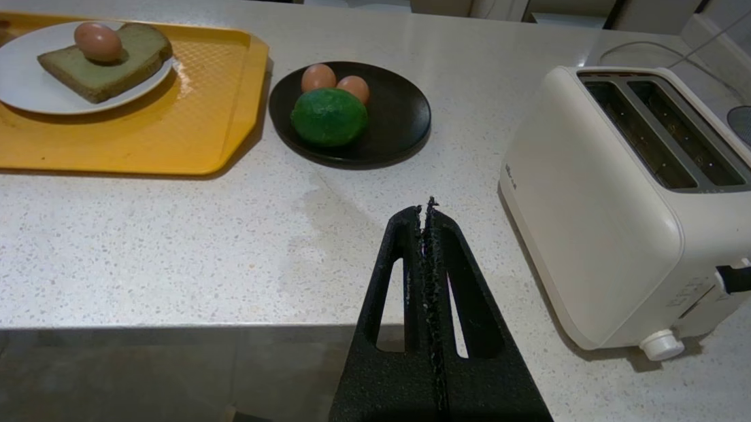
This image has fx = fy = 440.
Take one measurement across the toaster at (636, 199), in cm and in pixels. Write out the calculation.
True size ~ 25.2 cm
Edge pixels: (550, 72), (720, 322)
Size in pixels = sqrt((720 - 550)**2 + (322 - 72)**2) = 302 px
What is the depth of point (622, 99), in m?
0.371
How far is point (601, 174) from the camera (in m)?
0.332
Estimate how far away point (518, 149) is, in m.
0.438
